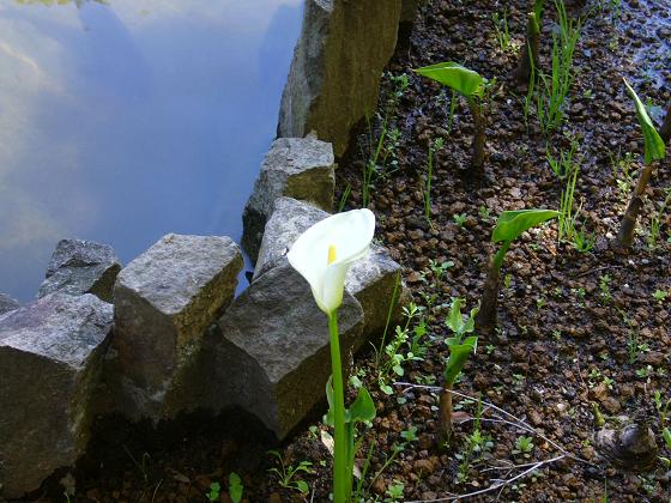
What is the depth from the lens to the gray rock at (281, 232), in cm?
270.7
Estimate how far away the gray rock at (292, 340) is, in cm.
251.3
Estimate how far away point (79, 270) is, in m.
2.71
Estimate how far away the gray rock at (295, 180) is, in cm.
293.2
